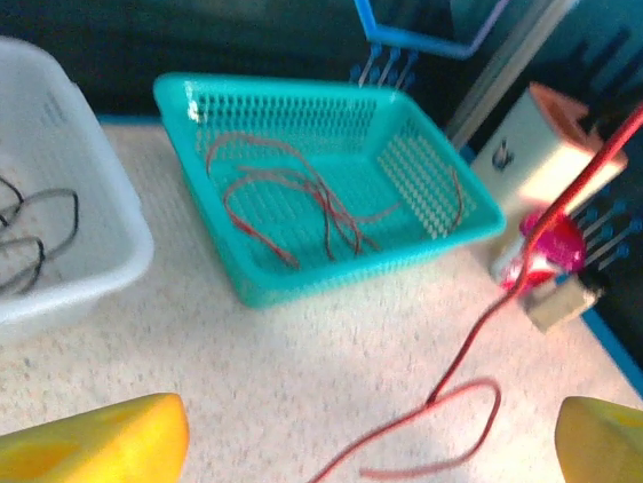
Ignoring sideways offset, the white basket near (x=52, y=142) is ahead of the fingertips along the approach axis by 311 millimetres.
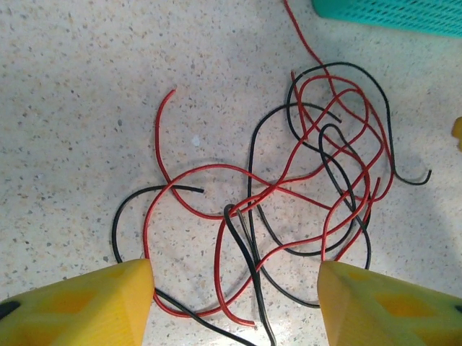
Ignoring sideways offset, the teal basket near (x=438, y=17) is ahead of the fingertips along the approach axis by 328 millimetres.
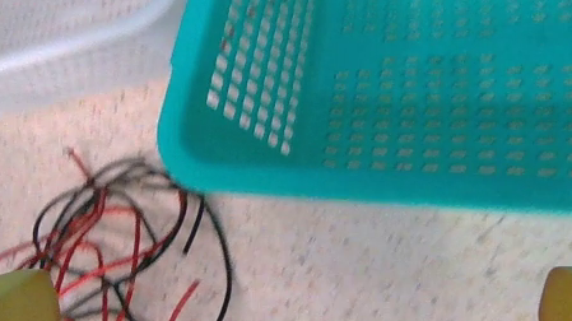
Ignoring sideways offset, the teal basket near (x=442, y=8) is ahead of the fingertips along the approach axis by 259 millimetres.
